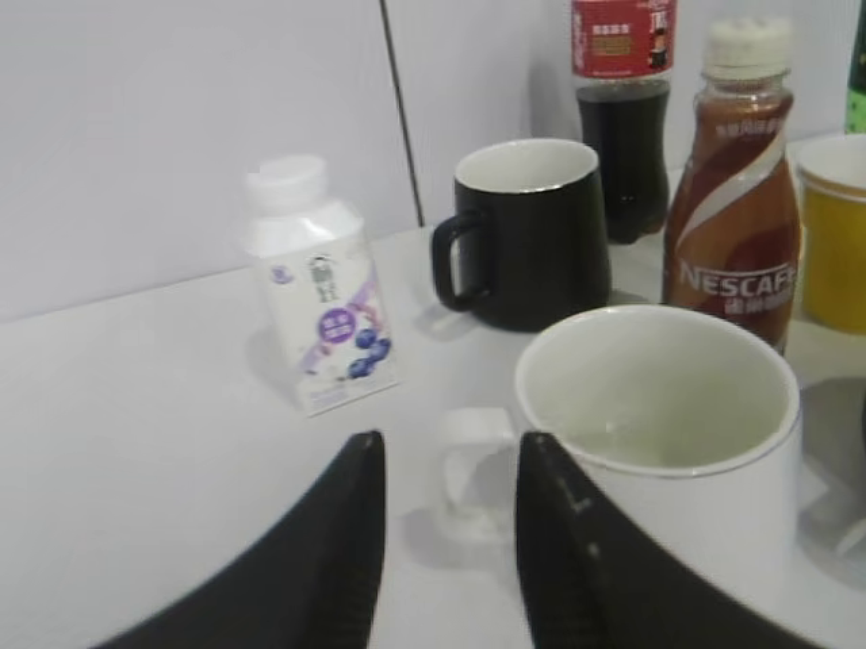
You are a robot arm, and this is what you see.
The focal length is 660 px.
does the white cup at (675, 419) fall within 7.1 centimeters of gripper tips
no
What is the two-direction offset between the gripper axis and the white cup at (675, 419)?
right: 8.4 centimeters, down: 5.0 centimeters
